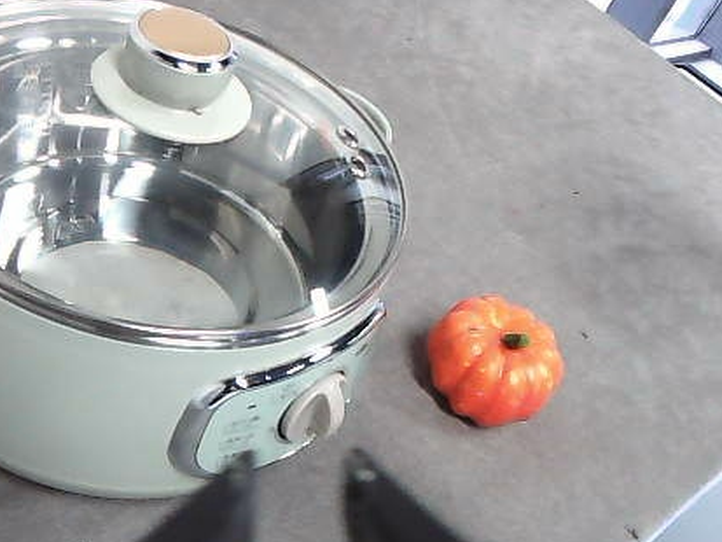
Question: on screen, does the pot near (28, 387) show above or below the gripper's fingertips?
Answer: Above.

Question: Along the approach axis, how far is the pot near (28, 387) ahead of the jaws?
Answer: About 17.2 cm.

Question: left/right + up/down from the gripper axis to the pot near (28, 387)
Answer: Left 10.9 cm and down 6.6 cm.

